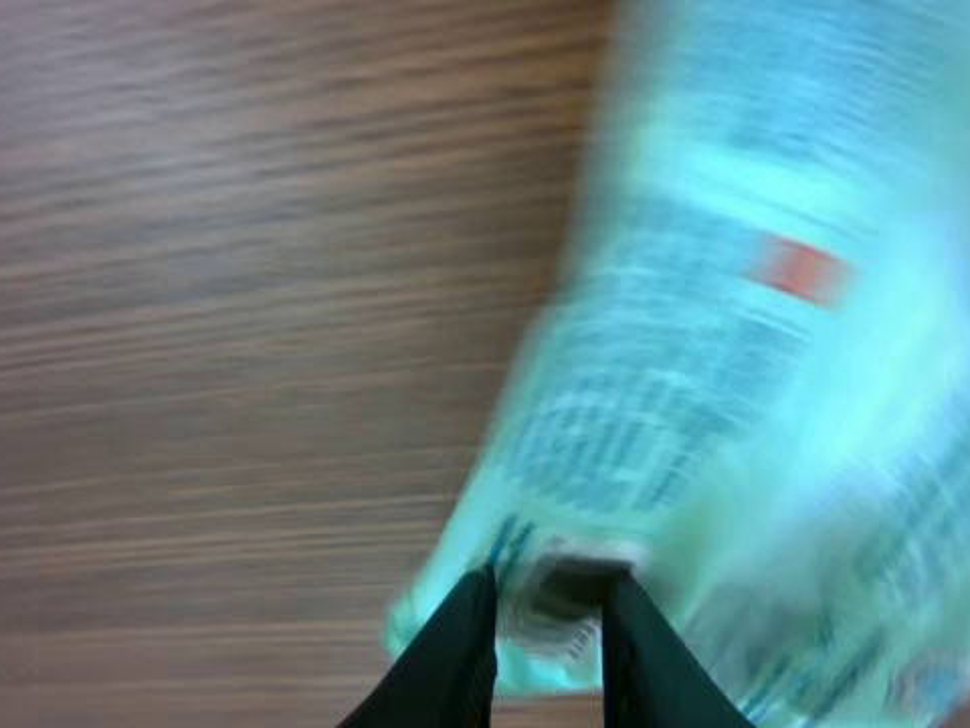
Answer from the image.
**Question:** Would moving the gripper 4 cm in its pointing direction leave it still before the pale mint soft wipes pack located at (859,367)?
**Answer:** no

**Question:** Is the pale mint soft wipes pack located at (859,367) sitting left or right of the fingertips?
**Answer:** Right for the pale mint soft wipes pack located at (859,367).

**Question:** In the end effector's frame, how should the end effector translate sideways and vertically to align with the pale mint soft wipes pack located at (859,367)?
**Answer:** The alignment correction needed for the pale mint soft wipes pack located at (859,367) in the gripper frame is 4.8 cm to the right and 2.9 cm up.

